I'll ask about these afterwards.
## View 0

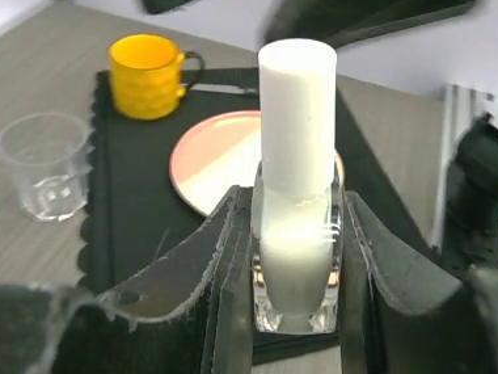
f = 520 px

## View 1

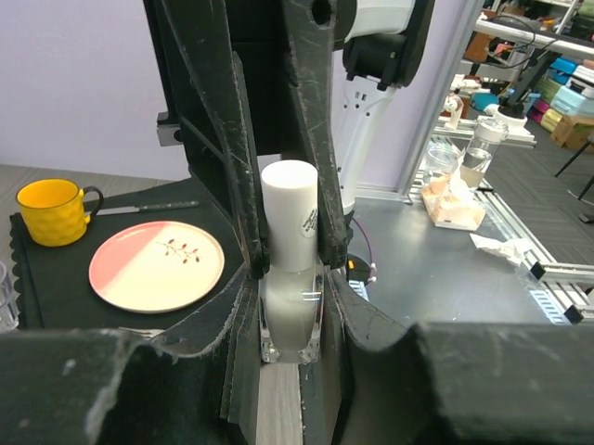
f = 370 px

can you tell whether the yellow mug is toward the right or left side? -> left
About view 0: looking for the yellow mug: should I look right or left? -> left
